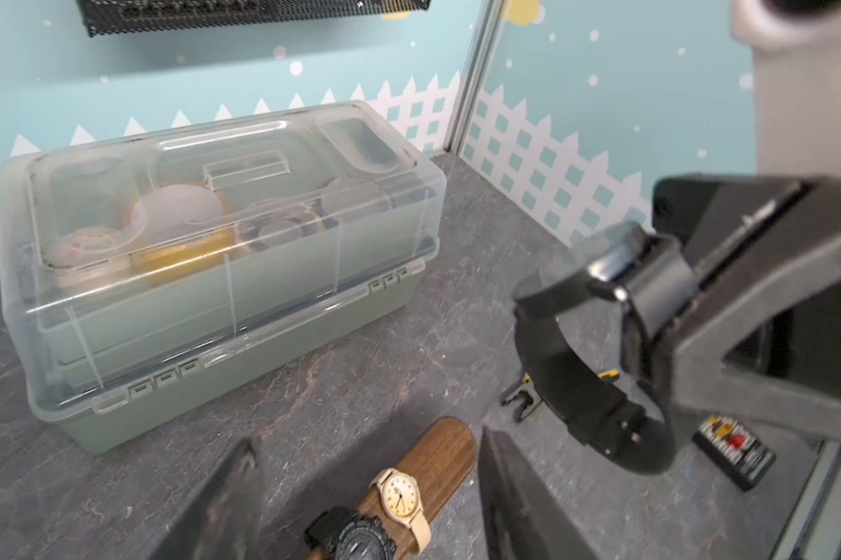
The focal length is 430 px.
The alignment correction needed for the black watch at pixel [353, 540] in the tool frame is 1.2 centimeters left and 24.9 centimeters down.
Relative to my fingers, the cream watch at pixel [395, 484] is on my right.
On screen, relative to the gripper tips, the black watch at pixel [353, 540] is lower.
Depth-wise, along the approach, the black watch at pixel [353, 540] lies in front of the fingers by 11.8 centimeters.
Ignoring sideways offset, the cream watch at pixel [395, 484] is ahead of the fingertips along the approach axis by 15.9 centimeters.
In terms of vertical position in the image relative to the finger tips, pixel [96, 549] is further down.
